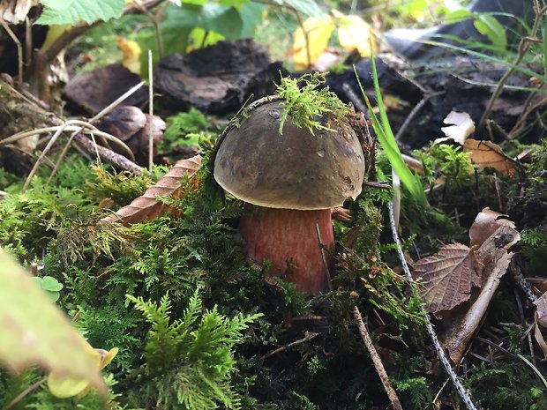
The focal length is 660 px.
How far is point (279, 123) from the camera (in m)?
0.26
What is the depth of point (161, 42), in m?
0.47
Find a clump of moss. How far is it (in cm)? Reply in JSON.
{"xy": [309, 102], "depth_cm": 26.4}
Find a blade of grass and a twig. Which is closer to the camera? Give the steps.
Blade of grass: at (390, 138), depth ≈ 30.1 cm
Twig: at (150, 112), depth ≈ 36.1 cm
Compare the depths: 30.1 < 36.1
Closer: blade of grass
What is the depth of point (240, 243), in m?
0.29
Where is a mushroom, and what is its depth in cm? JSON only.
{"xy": [289, 189], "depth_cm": 25.4}
